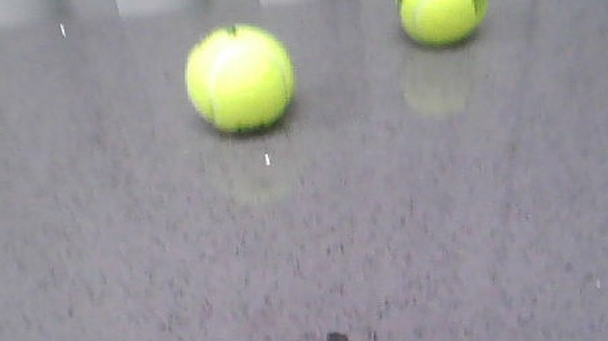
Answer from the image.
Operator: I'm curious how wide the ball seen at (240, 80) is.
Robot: 7.1 cm
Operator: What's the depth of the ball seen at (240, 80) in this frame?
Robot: 41.0 cm
